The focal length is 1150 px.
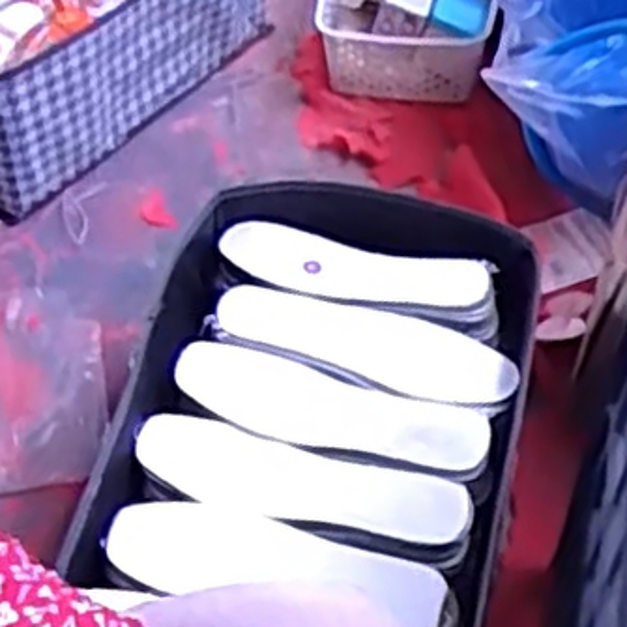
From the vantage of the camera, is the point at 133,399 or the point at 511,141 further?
the point at 511,141

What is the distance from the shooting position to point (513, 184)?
1.227 metres

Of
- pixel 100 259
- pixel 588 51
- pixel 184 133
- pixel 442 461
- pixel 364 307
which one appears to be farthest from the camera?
pixel 184 133

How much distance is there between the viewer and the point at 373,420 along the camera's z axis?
0.847 m

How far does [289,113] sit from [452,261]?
44.7cm

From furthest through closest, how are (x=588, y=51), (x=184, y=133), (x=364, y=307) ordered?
(x=184, y=133) → (x=588, y=51) → (x=364, y=307)

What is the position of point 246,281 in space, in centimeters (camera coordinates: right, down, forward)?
(-5.6, -2.7, 95.4)

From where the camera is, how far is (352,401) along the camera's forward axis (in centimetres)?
86.9

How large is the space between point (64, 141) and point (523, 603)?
2.107 ft

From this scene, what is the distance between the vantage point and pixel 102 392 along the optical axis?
1.045m

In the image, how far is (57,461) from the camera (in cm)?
101.7

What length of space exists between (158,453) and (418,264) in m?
0.280

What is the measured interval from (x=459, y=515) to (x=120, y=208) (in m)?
0.592

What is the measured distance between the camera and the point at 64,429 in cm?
102.7

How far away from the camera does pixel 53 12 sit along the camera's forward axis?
1.343m

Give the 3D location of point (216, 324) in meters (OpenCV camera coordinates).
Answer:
(-0.078, 0.009, 0.913)

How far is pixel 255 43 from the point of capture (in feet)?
4.618

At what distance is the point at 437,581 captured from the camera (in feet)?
2.439

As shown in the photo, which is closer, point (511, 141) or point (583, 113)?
point (583, 113)

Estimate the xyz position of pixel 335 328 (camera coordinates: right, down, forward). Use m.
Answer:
(0.018, 0.012, 0.923)

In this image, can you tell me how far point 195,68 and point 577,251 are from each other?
477 millimetres

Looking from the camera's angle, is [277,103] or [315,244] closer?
[315,244]

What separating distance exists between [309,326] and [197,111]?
505 mm
